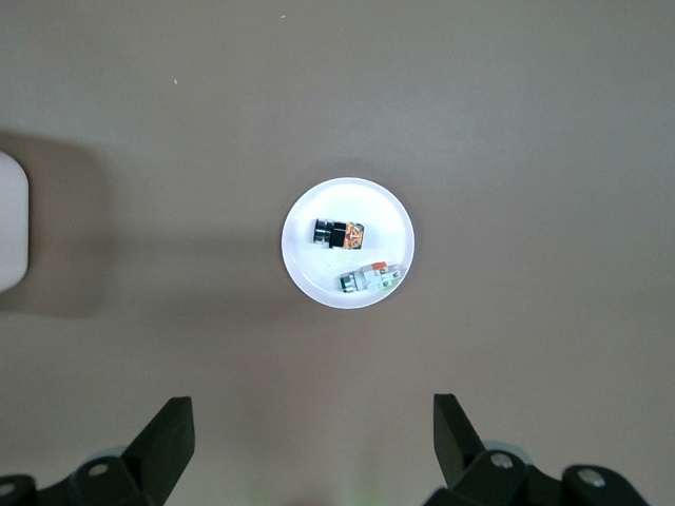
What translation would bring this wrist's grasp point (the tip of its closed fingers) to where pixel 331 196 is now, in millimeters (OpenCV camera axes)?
(-1, -140, 404)

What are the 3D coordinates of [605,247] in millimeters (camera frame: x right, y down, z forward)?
(386, -11, 587)

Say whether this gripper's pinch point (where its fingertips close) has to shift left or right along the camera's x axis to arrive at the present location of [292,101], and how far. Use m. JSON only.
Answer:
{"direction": "left", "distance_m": 0.053}

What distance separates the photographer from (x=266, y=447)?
0.645 m

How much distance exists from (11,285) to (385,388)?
0.557m

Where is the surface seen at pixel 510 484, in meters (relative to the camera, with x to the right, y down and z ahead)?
(0.040, 0.054, 0.095)

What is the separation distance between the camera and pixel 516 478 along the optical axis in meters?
0.097

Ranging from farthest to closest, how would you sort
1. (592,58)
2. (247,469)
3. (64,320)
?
1. (247,469)
2. (64,320)
3. (592,58)

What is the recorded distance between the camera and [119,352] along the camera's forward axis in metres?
0.617

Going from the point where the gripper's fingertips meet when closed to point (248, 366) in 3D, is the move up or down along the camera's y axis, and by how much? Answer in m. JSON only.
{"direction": "down", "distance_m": 0.110}

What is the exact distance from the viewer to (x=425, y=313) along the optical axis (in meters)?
0.605

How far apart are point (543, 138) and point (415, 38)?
22.3cm

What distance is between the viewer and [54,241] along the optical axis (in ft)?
1.924

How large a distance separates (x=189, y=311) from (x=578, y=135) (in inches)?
23.96

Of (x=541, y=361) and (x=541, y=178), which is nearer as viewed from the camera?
(x=541, y=178)

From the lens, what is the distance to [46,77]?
0.546m

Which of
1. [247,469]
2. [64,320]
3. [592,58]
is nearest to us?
[592,58]

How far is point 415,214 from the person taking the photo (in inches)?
22.81

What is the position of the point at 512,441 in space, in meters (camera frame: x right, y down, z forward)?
(0.273, 0.296, 0.643)

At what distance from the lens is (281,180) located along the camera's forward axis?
0.571 metres

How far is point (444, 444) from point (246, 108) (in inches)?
20.49

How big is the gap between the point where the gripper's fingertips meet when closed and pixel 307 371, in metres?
0.475

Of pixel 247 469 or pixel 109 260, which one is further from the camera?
pixel 247 469

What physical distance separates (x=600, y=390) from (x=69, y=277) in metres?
0.824

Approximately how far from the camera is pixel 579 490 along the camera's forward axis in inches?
3.59

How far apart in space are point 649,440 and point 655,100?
0.516 m
